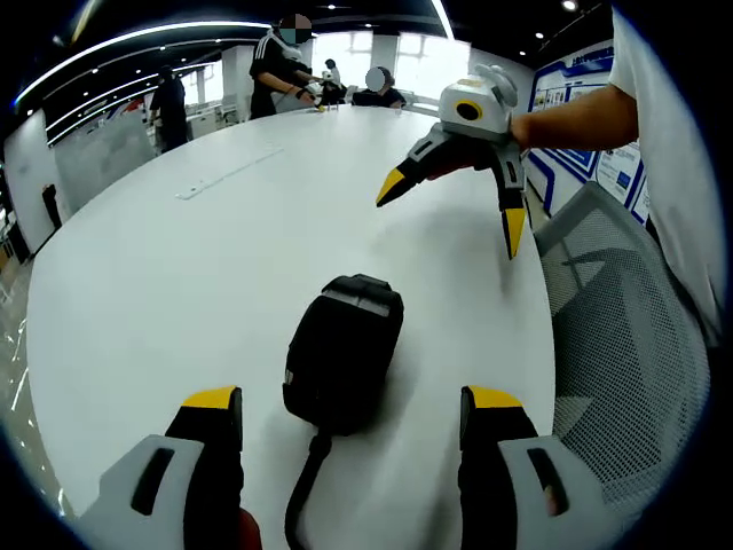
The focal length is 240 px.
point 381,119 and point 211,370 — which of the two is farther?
point 381,119

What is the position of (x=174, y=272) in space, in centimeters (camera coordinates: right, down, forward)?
(-21.8, -0.8, 21.9)

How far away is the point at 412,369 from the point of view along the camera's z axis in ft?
0.57

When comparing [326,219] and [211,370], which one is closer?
[211,370]

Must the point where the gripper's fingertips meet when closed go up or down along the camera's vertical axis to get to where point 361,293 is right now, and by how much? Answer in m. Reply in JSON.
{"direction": "up", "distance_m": 0.052}

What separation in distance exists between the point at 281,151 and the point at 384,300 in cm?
56.5

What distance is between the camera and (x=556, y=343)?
8.26 inches

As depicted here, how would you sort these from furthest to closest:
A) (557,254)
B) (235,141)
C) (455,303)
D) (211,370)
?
(235,141) > (557,254) > (455,303) > (211,370)

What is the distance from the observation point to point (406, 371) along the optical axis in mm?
171

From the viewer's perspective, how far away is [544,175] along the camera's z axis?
2.19 metres

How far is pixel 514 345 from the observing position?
0.627 feet

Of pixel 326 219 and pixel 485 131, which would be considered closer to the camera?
pixel 485 131

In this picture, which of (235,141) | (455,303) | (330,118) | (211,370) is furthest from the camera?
(330,118)

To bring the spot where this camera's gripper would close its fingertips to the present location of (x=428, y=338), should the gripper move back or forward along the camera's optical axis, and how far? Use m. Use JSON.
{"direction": "forward", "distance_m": 0.078}

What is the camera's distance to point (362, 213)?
323 mm

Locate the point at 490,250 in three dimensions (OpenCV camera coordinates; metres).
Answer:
(0.173, -0.039, 0.293)

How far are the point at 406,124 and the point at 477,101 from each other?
97.8 cm

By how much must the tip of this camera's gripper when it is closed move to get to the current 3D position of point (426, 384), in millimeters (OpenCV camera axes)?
(44, 20, 49)

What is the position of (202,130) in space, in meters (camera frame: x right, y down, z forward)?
(-2.079, -1.929, 2.176)

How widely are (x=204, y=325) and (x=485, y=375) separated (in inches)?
9.61

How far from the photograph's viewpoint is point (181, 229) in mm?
276

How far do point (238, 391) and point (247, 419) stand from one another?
60 mm

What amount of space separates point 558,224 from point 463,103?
27.3 centimetres

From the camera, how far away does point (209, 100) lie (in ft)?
10.62

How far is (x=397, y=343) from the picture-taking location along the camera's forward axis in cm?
18.8

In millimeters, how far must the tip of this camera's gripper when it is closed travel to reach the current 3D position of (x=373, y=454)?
55

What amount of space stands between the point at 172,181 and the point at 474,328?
65.0 cm
